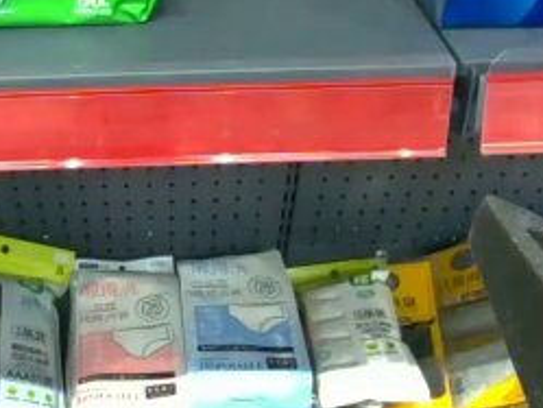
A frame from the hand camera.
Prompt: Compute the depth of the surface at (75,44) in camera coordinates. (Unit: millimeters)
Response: 374 millimeters

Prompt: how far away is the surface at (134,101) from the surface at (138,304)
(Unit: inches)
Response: 16.8 inches

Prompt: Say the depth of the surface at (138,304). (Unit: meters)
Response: 0.740 meters

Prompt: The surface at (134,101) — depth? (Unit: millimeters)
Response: 348 millimeters

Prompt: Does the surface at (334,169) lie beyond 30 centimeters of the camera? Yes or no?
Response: yes

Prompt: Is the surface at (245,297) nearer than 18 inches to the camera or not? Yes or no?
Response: no

